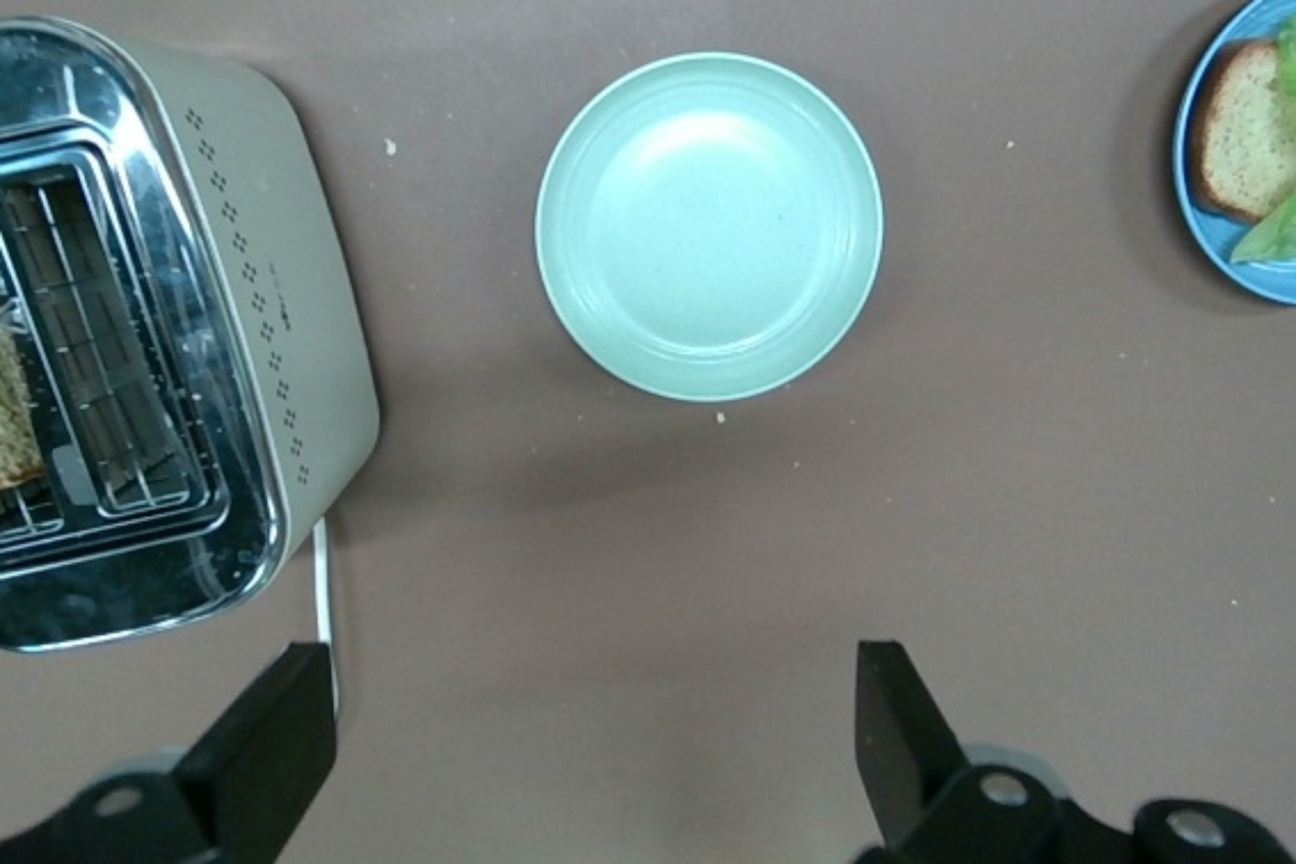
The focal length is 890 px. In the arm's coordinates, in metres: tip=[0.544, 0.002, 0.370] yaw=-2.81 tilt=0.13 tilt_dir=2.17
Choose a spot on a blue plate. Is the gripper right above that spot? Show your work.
Blue plate: pixel (709, 195)
Going straight down, the gripper lands at: (613, 296)
Offset right in the image ≈ 0.058 m
Offset up in the image ≈ 0.058 m
Image right, in the arm's axes = (cos(yaw), sin(yaw)) = (cos(-2.81), sin(-2.81)) = (-0.946, -0.326)
Image up, in the arm's axes = (-sin(yaw), cos(yaw)) = (0.326, -0.946)
Move = offset right · image right + offset up · image up = 0.058 · (-0.946, -0.326) + 0.058 · (0.326, -0.946) = (-0.036, -0.074) m
Target = tip + move = (0.544, 0.002) + (-0.036, -0.074) = (0.508, -0.072) m
Distance to move = √((-0.036)² + (-0.074)²) = 0.082 m
Lined up (within 0.02 m)? 0.082 ≥ 0.02, so no
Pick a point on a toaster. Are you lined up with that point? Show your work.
Toaster: pixel (126, 188)
Going straight down, the gripper lands at: (613, 296)
Offset right in the image ≈ -0.180 m
Offset up in the image ≈ 0.080 m
Image right, in the arm's axes = (cos(yaw), sin(yaw)) = (cos(-2.81), sin(-2.81)) = (-0.946, -0.326)
Image up, in the arm's axes = (-sin(yaw), cos(yaw)) = (0.326, -0.946)
Move = offset right · image right + offset up · image up = -0.180 · (-0.946, -0.326) + 0.080 · (0.326, -0.946) = (0.196, -0.017) m
Target = tip + move = (0.544, 0.002) + (0.196, -0.017) = (0.740, -0.015) m
Distance to move = √(0.196² + (-0.017)²) = 0.197 m
Lined up (within 0.02 m)? 0.197 ≥ 0.02, so no
